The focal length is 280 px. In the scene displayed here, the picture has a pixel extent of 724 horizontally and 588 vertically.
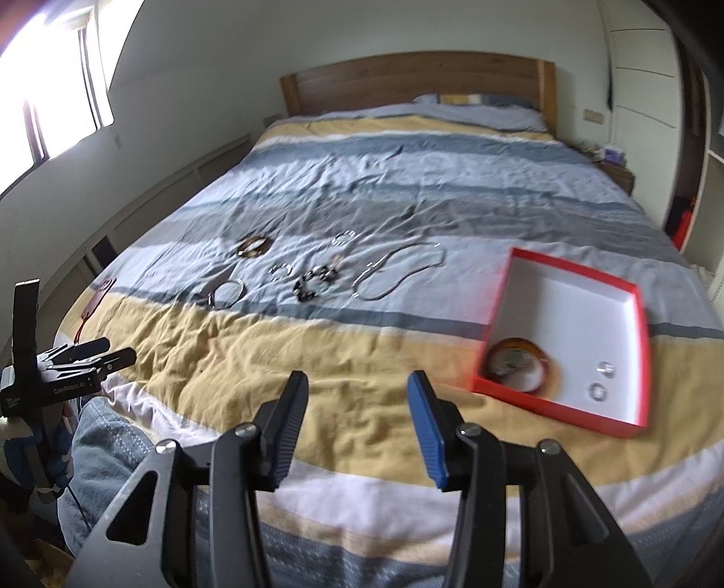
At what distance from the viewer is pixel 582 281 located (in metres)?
0.290

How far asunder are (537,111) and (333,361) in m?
1.915

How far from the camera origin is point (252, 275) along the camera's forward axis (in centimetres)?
45.4

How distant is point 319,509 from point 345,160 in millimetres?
976

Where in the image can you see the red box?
[557, 403]

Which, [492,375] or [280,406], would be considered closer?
[280,406]

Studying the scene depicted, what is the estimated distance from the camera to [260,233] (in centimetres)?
56.7

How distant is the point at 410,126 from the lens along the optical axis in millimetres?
1152

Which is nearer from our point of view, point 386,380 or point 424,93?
point 386,380

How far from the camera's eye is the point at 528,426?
20.8 cm

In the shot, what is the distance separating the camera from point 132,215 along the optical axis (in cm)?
113.1

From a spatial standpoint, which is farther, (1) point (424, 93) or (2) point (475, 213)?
(1) point (424, 93)

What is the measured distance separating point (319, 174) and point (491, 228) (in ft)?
1.881

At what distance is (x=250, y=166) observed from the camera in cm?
114.1

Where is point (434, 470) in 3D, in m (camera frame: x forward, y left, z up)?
(0.066, -0.022, -0.047)

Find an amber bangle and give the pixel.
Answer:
(518, 362)

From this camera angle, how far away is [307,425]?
250mm

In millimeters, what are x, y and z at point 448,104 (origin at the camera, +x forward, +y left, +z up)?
(1256, -529, 1178)

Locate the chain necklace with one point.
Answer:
(398,272)

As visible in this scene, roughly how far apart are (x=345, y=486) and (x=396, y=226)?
42.5cm
